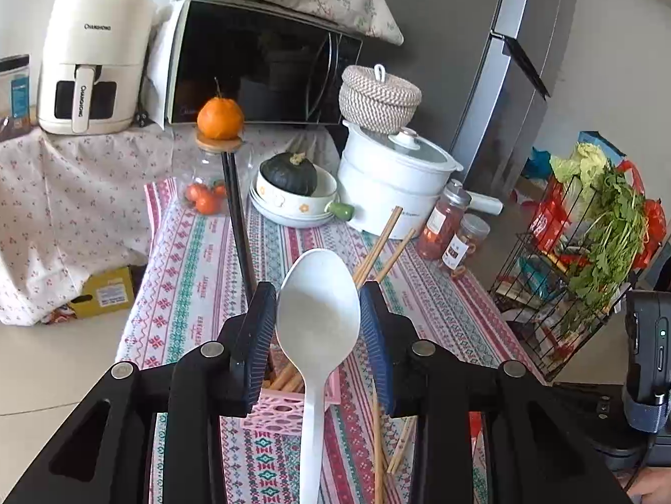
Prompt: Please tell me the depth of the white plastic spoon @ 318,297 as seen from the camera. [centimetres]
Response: roughly 11.9 centimetres

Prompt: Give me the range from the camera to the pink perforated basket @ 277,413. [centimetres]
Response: roughly 21.7 centimetres

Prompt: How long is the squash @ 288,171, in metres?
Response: roughly 0.104 metres

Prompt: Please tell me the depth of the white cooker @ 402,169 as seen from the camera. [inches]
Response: roughly 20.3 inches

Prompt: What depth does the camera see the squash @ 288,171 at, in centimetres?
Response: roughly 52.8 centimetres

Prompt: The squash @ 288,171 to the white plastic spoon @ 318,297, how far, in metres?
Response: roughly 0.426 metres

